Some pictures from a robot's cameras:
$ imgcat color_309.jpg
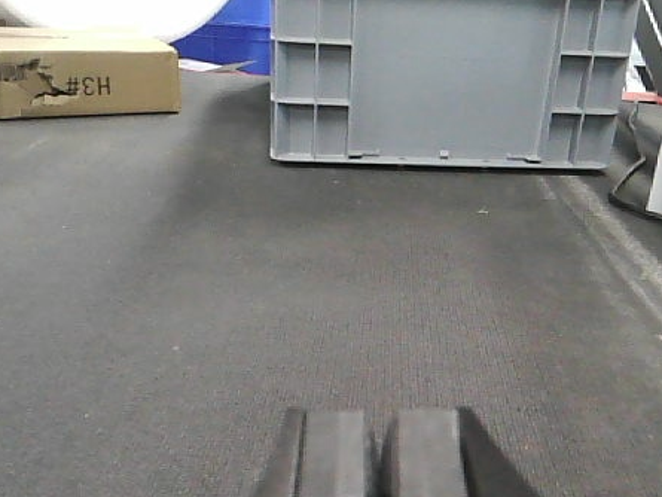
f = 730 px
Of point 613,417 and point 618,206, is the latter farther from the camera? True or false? True
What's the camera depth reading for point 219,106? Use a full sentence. The estimated depth of point 219,106 from the camera is 1123 mm.
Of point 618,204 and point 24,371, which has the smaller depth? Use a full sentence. Out of point 618,204 and point 24,371, closest to the camera is point 24,371.
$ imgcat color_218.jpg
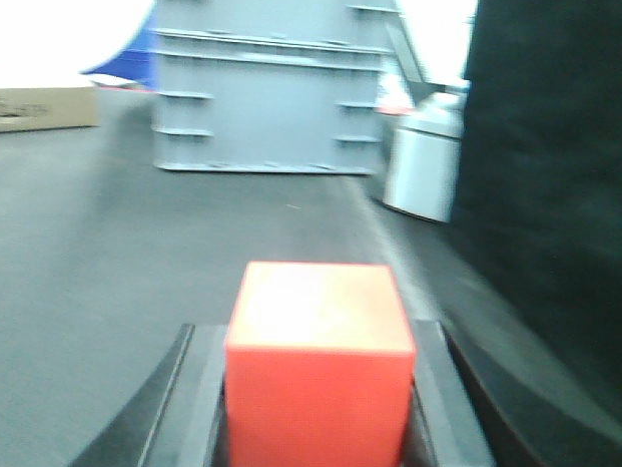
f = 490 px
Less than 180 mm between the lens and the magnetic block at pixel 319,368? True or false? True
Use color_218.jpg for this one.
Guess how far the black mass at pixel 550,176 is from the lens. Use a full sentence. The black mass at pixel 550,176 has a depth from the camera of 485 mm.
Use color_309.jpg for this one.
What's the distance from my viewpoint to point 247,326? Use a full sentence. The photo places point 247,326 at a depth of 481 mm.
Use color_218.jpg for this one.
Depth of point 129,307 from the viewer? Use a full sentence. In camera coordinates, point 129,307 has a depth of 522 mm.
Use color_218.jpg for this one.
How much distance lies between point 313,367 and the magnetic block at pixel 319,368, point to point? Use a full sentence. A string stretched from point 313,367 to the magnetic block at pixel 319,368 would measure 1 mm.
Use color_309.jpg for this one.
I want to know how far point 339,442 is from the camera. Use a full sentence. Point 339,442 is at a depth of 97 mm.
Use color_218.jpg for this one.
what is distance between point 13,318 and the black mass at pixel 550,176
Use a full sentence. The distance of point 13,318 from the black mass at pixel 550,176 is about 540 mm.
